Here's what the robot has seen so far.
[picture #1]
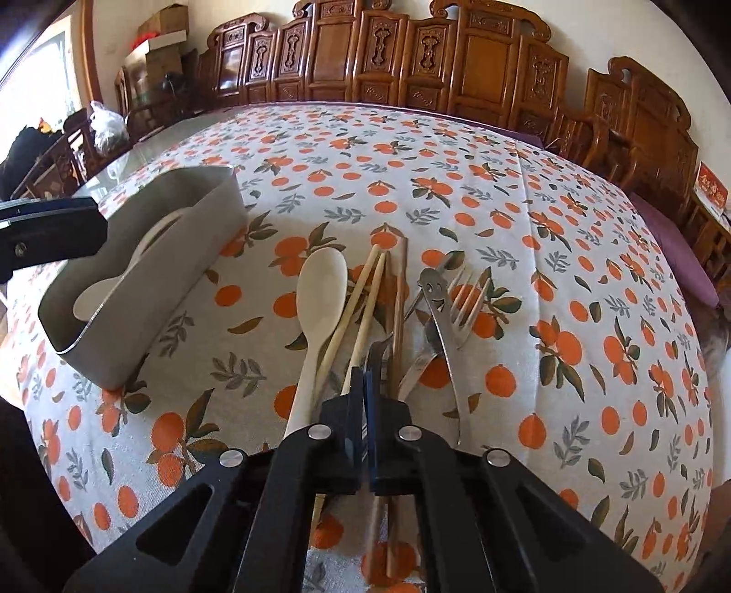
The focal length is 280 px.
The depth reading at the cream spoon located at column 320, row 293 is 17.6 cm.
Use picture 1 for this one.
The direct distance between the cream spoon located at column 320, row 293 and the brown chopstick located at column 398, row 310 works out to 5.1 cm.
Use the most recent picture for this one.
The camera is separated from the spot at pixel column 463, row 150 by 37.4 cm.
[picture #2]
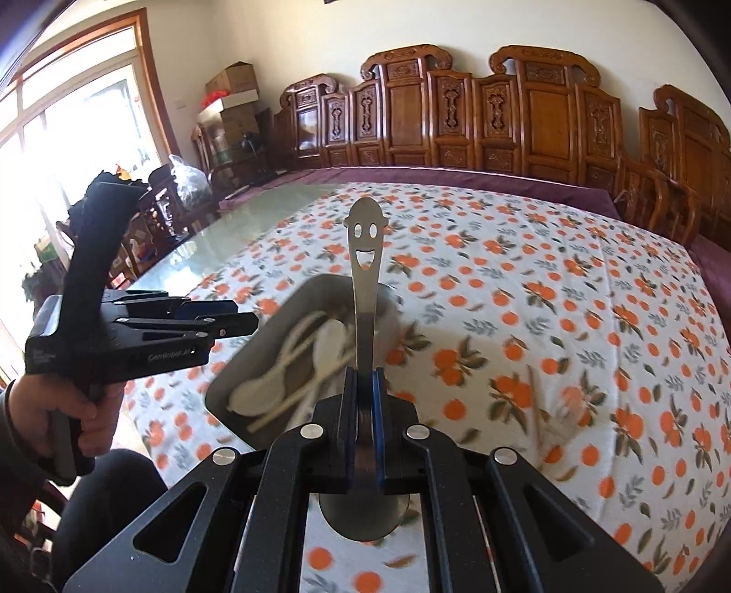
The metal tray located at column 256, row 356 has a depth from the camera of 28.6 cm.
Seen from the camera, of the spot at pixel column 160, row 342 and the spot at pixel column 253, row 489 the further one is the spot at pixel column 160, row 342.
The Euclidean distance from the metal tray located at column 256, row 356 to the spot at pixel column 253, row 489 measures 23.7 cm.
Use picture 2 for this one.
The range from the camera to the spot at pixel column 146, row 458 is 22.7 cm.
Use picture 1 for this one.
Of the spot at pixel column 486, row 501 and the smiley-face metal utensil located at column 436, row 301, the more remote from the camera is the smiley-face metal utensil located at column 436, row 301.
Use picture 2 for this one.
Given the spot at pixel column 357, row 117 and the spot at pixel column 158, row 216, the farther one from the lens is the spot at pixel column 357, row 117.
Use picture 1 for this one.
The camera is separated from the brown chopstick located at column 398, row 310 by 18.0 cm.
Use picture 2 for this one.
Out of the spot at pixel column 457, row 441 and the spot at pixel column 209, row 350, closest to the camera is the spot at pixel column 209, row 350.
